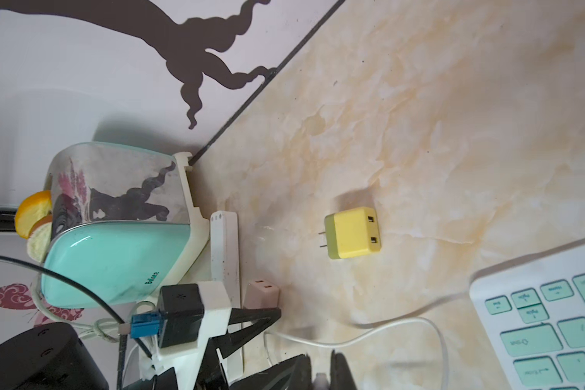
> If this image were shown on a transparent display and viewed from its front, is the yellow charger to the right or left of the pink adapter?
right
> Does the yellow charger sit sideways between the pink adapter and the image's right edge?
yes
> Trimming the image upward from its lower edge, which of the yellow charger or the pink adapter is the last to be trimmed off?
the yellow charger
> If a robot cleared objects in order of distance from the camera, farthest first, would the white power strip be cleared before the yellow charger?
yes
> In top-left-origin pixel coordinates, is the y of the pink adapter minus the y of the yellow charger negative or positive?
positive
